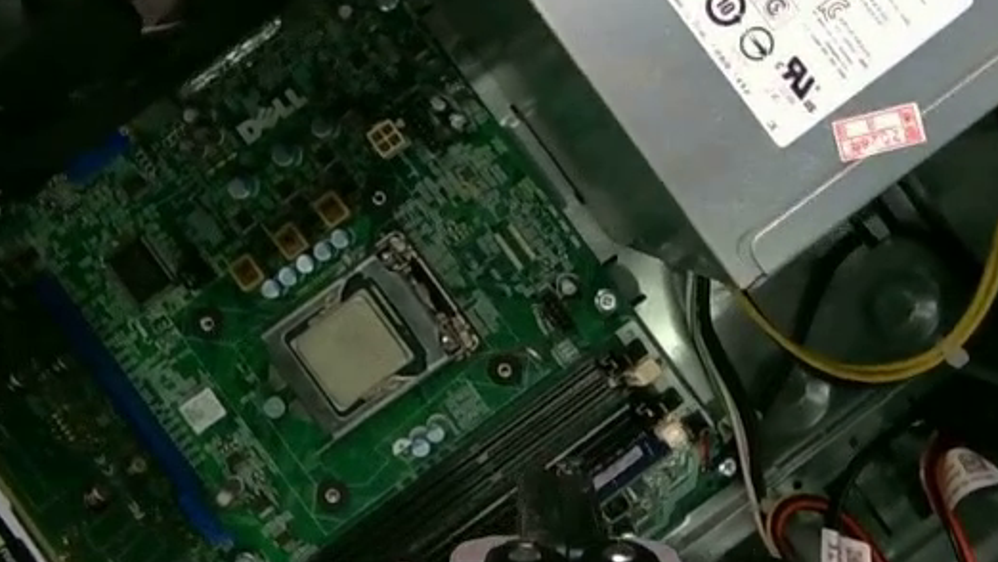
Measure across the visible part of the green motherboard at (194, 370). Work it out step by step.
Actual size ≈ 17.8 cm
Edge pixels: (14, 496), (514, 147)
Size in pixels = √((514 - 14)² + (496 - 147)²) = 610 px
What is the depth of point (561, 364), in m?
0.27
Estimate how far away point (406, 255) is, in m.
0.26
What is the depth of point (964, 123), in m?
0.13
